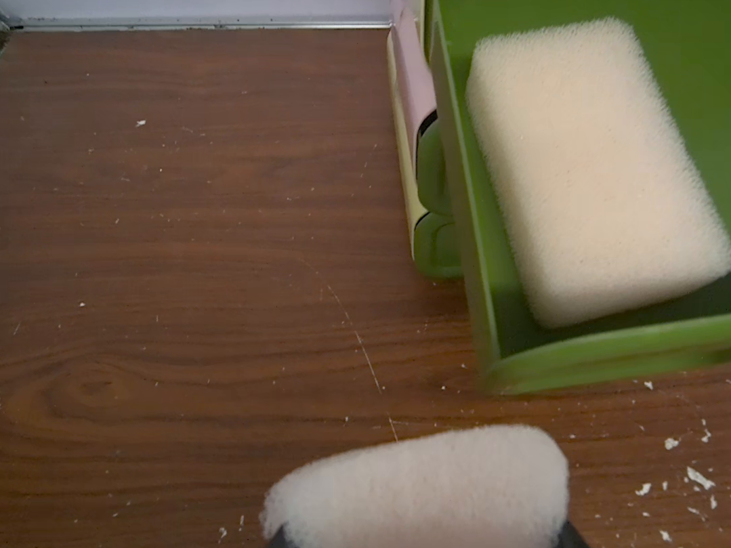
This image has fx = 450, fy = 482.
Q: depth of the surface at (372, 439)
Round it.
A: Approx. 28 cm.
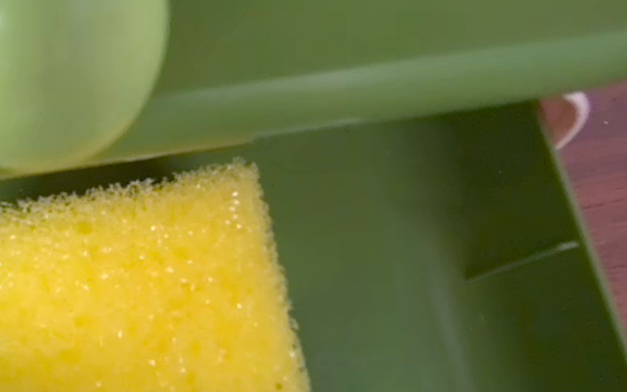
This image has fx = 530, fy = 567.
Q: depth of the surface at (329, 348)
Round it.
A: Approx. 17 cm.
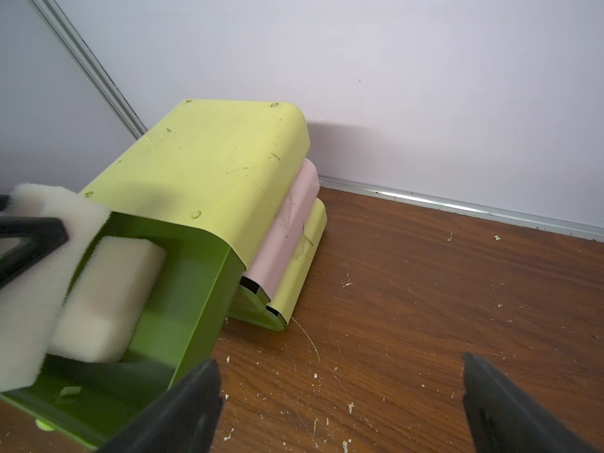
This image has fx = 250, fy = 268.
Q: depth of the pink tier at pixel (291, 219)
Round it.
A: Approx. 35 cm.
